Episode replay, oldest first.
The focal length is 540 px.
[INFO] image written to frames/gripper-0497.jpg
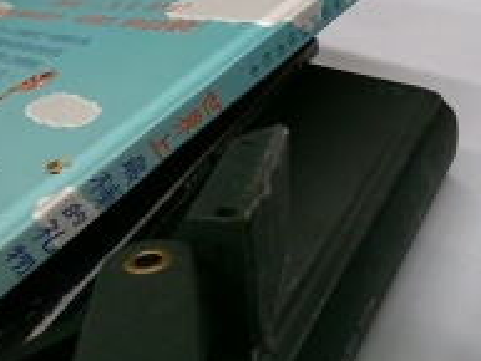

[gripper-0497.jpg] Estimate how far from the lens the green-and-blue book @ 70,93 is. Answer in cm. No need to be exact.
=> ~17 centimeters
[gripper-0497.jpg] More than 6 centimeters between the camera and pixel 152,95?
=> yes
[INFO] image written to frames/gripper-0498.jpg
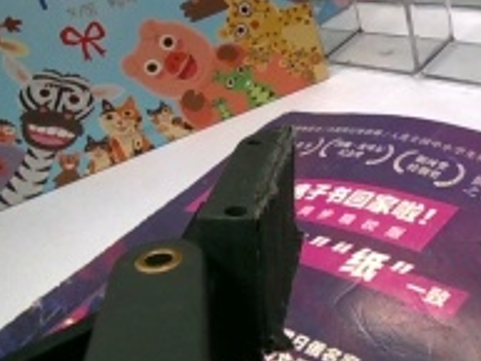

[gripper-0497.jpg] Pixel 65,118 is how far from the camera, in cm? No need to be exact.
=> ~16 centimeters
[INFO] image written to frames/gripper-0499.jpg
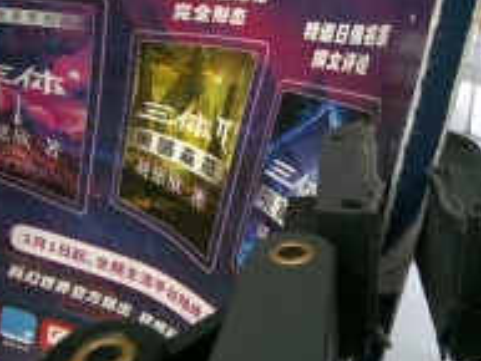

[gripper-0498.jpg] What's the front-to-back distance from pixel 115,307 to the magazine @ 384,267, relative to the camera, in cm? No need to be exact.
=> ~10 centimeters
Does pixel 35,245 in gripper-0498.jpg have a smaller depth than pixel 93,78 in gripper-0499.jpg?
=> no
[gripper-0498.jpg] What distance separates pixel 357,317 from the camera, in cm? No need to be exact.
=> ~16 centimeters
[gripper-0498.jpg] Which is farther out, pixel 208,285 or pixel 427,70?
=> pixel 427,70
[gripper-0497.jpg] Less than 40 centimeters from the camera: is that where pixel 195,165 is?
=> yes
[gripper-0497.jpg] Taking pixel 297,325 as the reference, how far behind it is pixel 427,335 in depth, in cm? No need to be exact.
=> ~3 centimeters
